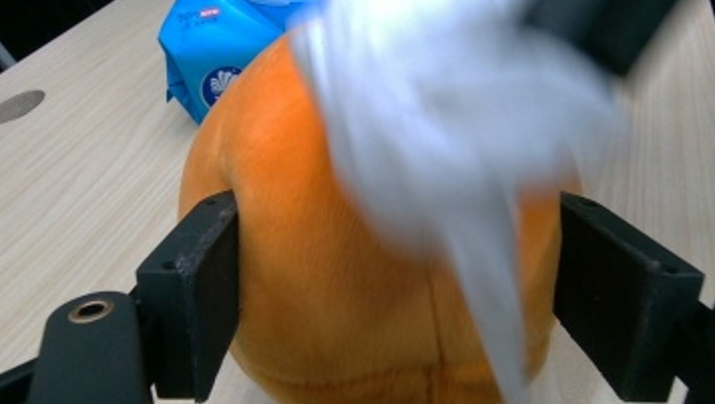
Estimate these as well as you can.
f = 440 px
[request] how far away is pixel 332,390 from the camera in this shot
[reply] 0.090 metres
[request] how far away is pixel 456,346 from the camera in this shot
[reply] 0.080 metres
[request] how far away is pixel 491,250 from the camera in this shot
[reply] 0.070 metres
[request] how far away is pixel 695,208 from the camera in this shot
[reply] 0.193 metres
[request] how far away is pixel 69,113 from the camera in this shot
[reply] 0.346 metres
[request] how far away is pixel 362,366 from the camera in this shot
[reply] 0.082 metres
